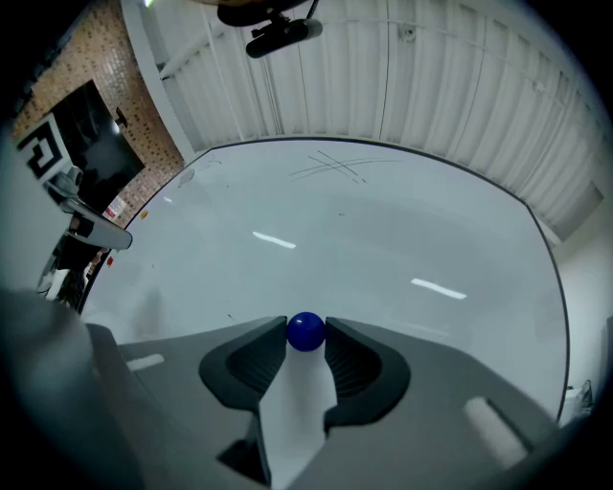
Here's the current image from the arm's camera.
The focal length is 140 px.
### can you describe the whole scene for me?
a gripper with black fingers has a dark blue ball between its tips, in front of a large, mostly bare white surface with a few dark scribbled lines. beyond it there's a white ridged surface, and on the left a brick wall with a dark screen and a black and white marker pattern. the corners are blacked out by the round lens.

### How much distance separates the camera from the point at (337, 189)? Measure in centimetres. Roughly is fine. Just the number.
21

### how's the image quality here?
it's a bit soft, with strong fisheye distortion and dark corners.

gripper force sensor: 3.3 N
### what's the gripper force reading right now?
3.3 N

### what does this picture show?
a wide fisheye view from a gripper with a small blue ball at its black fingertips, facing a big white surface with a dark edge.

